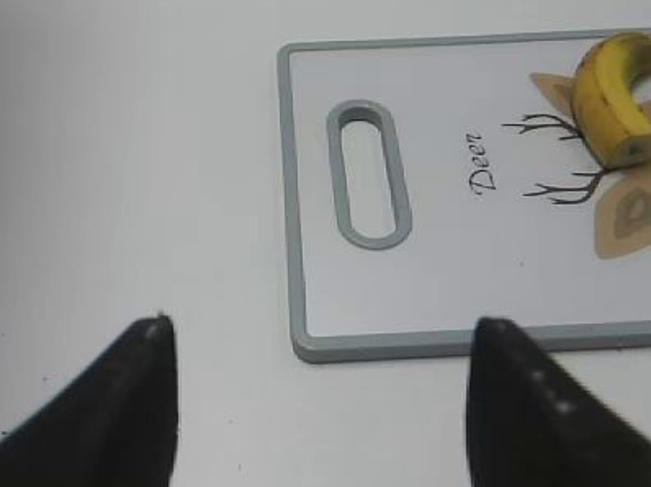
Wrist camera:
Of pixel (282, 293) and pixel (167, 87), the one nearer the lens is pixel (282, 293).
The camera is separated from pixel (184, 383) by 385 mm.
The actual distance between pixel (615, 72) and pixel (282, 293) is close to 231 mm.
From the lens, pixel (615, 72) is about 460 mm away.
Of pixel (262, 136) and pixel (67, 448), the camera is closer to pixel (67, 448).
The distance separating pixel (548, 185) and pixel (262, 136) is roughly 168 mm.
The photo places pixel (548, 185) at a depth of 451 mm.
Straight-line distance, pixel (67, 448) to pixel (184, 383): 308 mm.
